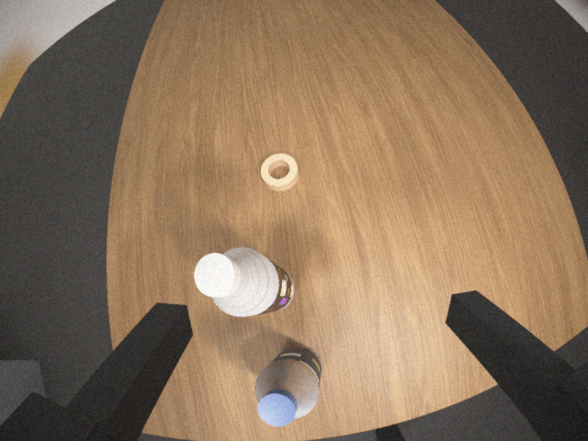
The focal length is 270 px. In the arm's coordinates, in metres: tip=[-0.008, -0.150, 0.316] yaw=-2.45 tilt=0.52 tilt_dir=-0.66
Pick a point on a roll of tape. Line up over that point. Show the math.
Roll of tape: pixel (275, 163)
Where the gripper would land: (327, 305)
Gap right in the image ≈ -0.069 m
Gap up in the image ≈ 0.207 m
Image right, in the arm's axes = (cos(yaw), sin(yaw)) = (cos(-2.45), sin(-2.45)) = (-0.770, -0.638)
Image up, in the arm's axes = (-sin(yaw), cos(yaw)) = (0.638, -0.770)
Move = gap right × image right + gap up × image up = -0.069 × (-0.770, -0.638) + 0.207 × (0.638, -0.770) = (0.185, -0.115) m
Goal = tip + move = (-0.008, -0.150) + (0.185, -0.115) = (0.177, -0.265) m
Length of the move = √(0.185² + (-0.115)²) = 0.218 m
Lined up before the move (within 0.02 m)? 0.218 ≥ 0.02, so no
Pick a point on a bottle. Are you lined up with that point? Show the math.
Bottle: pixel (251, 284)
Where the gripper would land: (327, 305)
Gap right in the image ≈ -0.057 m
Gap up in the image ≈ 0.020 m
Image right, in the arm's axes = (cos(yaw), sin(yaw)) = (cos(-2.45), sin(-2.45)) = (-0.770, -0.638)
Image up, in the arm's axes = (-sin(yaw), cos(yaw)) = (0.638, -0.770)
Move = gap right × image right + gap up × image up = -0.057 × (-0.770, -0.638) + 0.020 × (0.638, -0.770) = (0.057, 0.021) m
Goal = tip + move = (-0.008, -0.150) + (0.057, 0.021) = (0.049, -0.129) m
Length of the move = √(0.057² + 0.021²) = 0.061 m
Lined up (within 0.02 m)? 0.061 ≥ 0.02, so no
